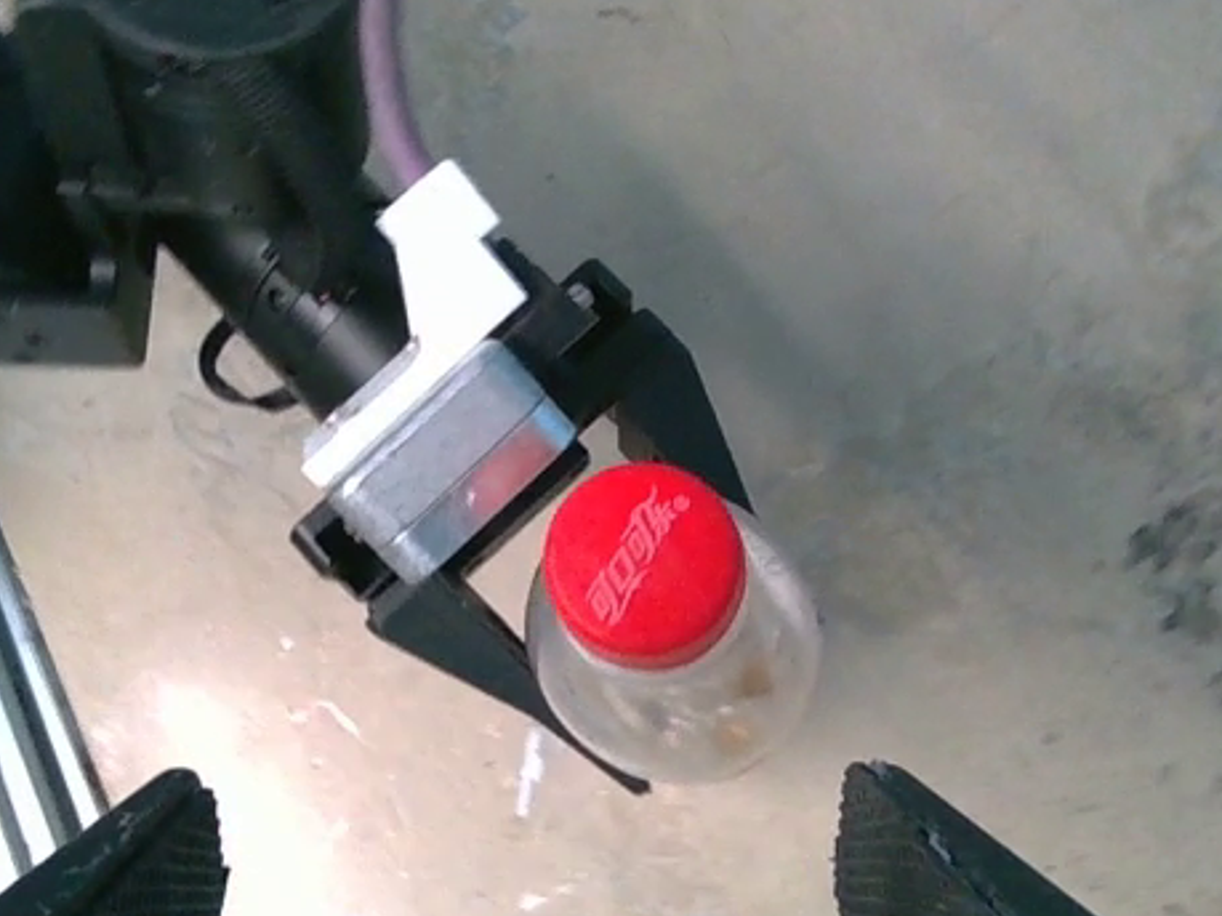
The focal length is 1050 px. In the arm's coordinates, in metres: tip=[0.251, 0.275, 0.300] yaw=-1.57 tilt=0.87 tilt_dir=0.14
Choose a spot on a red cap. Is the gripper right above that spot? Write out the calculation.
Red cap: at (642, 568)
Going straight down, the gripper lands at: (671, 858)
Offset right in the picture ~ 0.009 m (as if seen from straight overhead; perspective puts the point's pixel left of the landing spot)
Offset up in the picture ~ 0.036 m
Picture right, in the arm's axes = (cos(yaw), sin(yaw)) = (cos(-1.57), sin(-1.57)) = (0.001, -1.000)
Picture up, in the arm's axes = (-sin(yaw), cos(yaw)) = (1.000, 0.001)
Move = offset right * picture right + offset up * picture up = 0.009 * (0.001, -1.000) + 0.036 * (1.000, 0.001) = (0.036, -0.009) m
New position = tip + move = (0.251, 0.275) + (0.036, -0.009) = (0.287, 0.266) m
Distance to move = sqrt(0.036**2 + (-0.009)**2) = 0.037 m
Lined up (within 0.02 m)? 0.037 >= 0.02, so no
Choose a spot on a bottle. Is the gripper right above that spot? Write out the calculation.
Bottle: at (741, 690)
Going straight down, the gripper lands at: (671, 858)
Offset right in the picture ~ 0.024 m
Offset up in the picture ~ 0.030 m
Picture right, in the arm's axes = (cos(yaw), sin(yaw)) = (cos(-1.57), sin(-1.57)) = (0.001, -1.000)
Picture up, in the arm's axes = (-sin(yaw), cos(yaw)) = (1.000, 0.001)
Move = offset right * picture right + offset up * picture up = 0.024 * (0.001, -1.000) + 0.030 * (1.000, 0.001) = (0.030, -0.024) m
New position = tip + move = (0.251, 0.275) + (0.030, -0.024) = (0.281, 0.251) m
Distance to move = sqrt(0.030**2 + (-0.024)**2) = 0.038 m
Lined up (within 0.02 m)? 0.038 >= 0.02, so no
